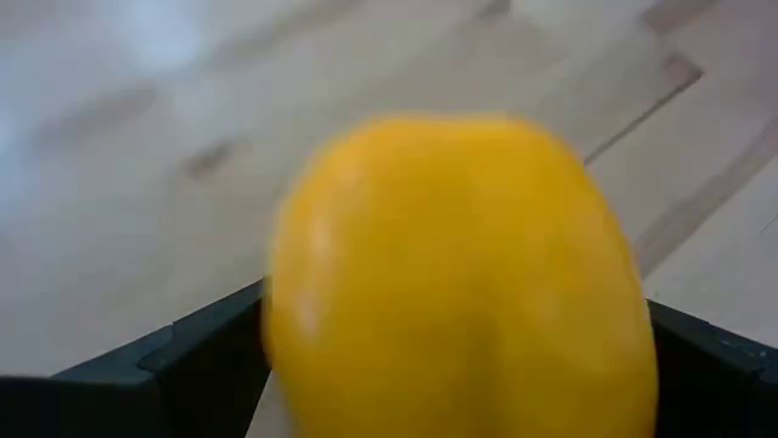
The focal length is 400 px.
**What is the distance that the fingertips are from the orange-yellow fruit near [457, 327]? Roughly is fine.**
5 centimetres.

